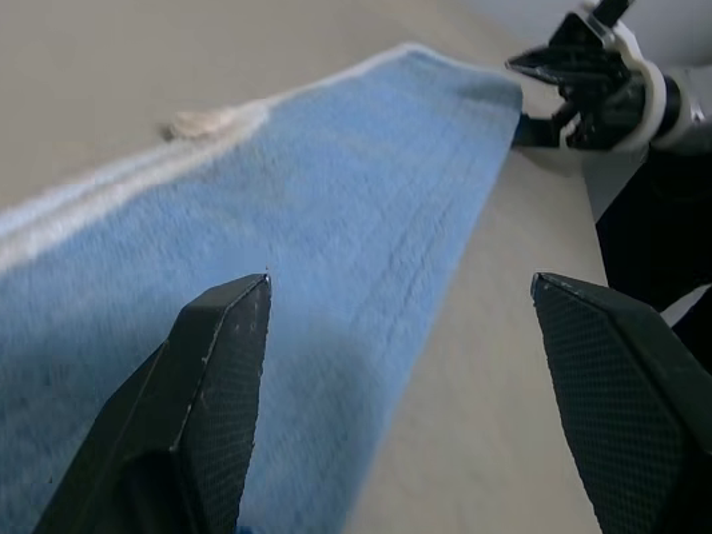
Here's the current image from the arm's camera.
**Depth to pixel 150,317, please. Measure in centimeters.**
13.0 cm

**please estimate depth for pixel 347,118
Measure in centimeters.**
26.4 cm

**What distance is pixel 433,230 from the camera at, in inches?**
9.1 in

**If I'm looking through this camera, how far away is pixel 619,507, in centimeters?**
7.2 cm

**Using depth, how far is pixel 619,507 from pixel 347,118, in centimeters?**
22.4 cm

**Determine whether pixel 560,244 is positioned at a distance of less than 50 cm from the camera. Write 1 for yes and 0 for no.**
1

